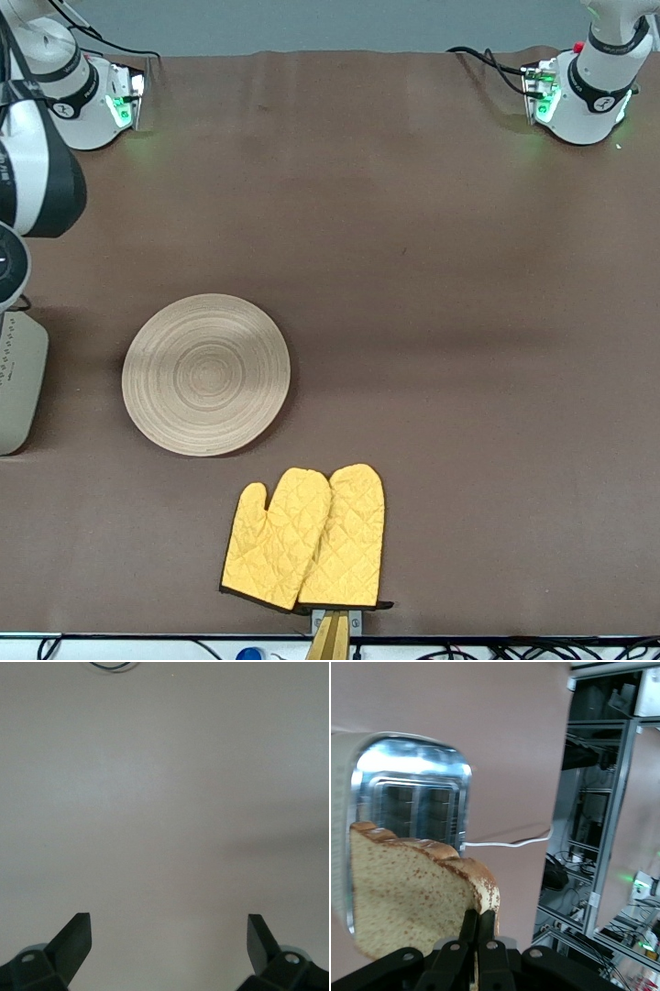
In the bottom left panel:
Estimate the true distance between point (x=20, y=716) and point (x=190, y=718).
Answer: 38 centimetres
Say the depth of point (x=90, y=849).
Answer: 65 centimetres
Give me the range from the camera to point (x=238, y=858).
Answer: 61 centimetres
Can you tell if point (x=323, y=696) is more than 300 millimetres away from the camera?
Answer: yes
